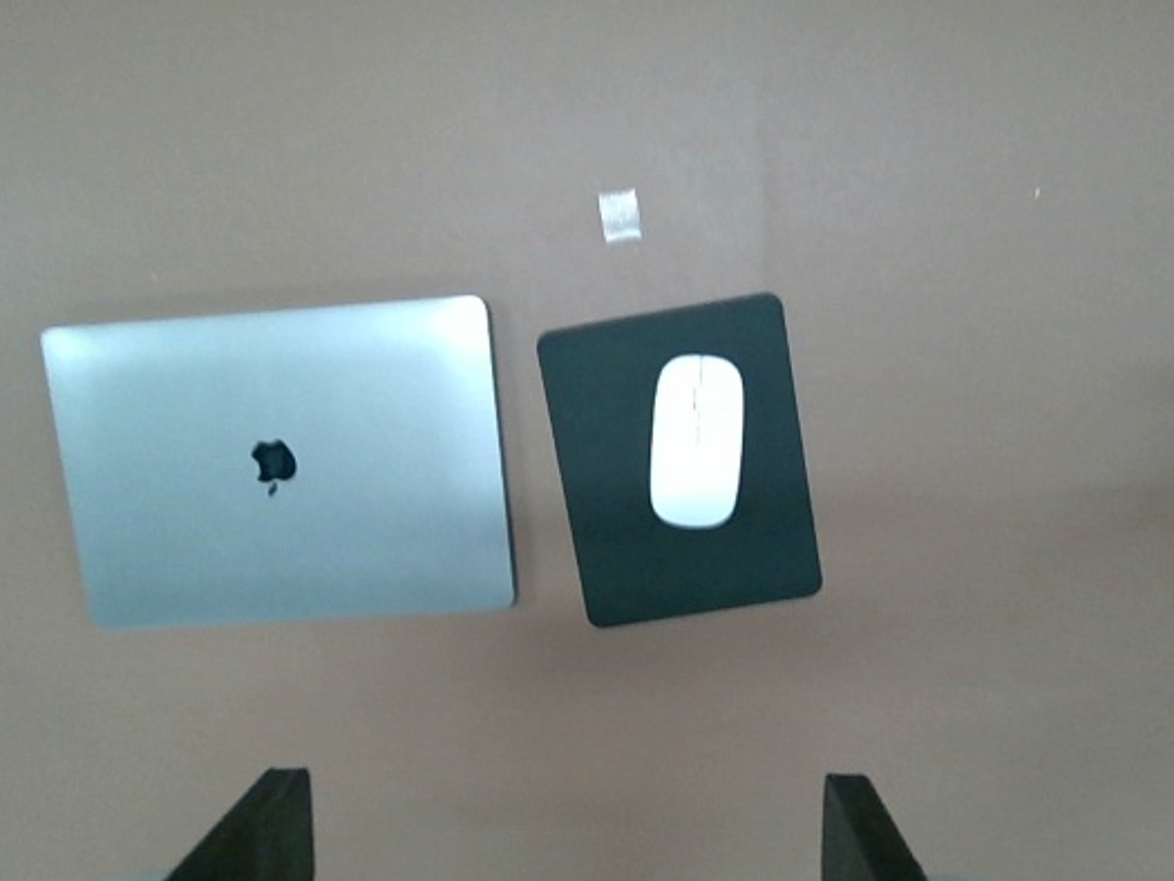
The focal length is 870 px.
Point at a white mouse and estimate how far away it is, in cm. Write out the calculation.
Position in the image: (698, 405)
Edge pixels: (692, 529), (701, 357)
Span in pixels = sqrt((701 - 692)**2 + (529 - 357)**2) = 172 px
True span ~ 11.5 cm
Distance from the camera = focal length * true span / span in pixels = 870 * 11.5 / 172 = 58.2 cm
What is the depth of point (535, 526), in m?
0.592
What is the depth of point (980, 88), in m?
0.534
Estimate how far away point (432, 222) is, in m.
0.562
